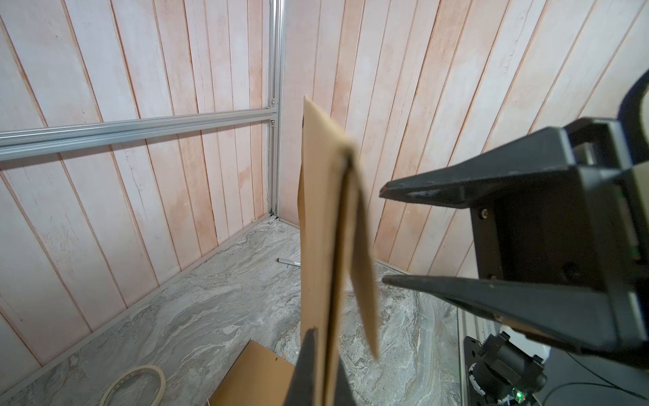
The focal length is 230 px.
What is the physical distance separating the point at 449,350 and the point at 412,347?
9.0 centimetres

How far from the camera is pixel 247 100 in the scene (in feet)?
2.309

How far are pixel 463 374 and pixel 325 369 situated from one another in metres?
0.594

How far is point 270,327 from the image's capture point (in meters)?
0.526

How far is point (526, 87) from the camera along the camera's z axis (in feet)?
1.716

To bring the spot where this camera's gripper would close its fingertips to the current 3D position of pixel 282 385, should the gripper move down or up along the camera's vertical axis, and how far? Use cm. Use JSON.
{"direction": "down", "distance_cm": 26.3}

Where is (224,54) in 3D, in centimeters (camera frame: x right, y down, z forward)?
(-24.8, -37.7, 59.6)

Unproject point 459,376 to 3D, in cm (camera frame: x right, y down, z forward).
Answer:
(30.3, 34.0, 48.7)

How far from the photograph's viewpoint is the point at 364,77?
0.662m

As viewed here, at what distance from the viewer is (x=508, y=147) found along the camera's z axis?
0.358 ft

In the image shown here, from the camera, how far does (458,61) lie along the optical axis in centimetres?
56.0

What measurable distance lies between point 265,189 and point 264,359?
0.578 m

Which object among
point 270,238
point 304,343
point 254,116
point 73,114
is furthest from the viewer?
point 270,238

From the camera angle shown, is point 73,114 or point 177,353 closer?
point 73,114

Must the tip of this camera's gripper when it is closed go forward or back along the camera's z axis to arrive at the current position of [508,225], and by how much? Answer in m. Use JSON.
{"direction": "forward", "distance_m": 0.040}

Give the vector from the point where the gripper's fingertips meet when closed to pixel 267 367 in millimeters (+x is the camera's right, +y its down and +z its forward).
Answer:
(-100, 245, 355)

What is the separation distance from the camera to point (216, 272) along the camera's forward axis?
0.643 meters

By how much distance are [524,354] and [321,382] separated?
513 mm

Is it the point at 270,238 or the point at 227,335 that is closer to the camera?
the point at 227,335

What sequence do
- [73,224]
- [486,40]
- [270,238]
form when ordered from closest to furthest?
[73,224], [486,40], [270,238]

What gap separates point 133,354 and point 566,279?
25.15 inches

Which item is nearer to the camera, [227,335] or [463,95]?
[227,335]

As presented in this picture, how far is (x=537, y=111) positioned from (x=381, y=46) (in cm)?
40.4

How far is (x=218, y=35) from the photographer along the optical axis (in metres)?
0.569

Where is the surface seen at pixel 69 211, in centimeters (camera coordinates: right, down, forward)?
(-45.7, 0.5, 41.4)

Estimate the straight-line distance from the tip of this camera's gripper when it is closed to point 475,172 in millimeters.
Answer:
105

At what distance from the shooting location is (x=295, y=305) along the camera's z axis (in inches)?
22.96
